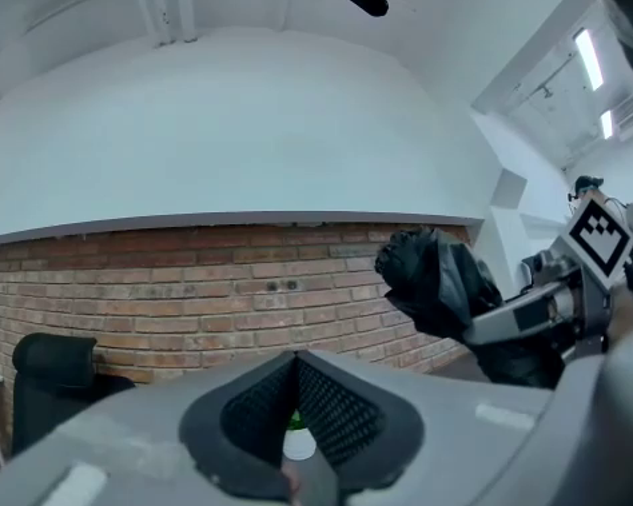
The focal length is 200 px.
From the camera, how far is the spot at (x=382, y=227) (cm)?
About 87.6 cm

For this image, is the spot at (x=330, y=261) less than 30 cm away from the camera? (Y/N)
N

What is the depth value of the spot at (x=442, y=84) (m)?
About 1.100 m

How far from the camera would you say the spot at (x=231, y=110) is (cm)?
About 66.3 cm

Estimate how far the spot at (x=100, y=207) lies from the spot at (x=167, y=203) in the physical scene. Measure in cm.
About 25.5 cm

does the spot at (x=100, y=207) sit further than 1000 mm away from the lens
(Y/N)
N

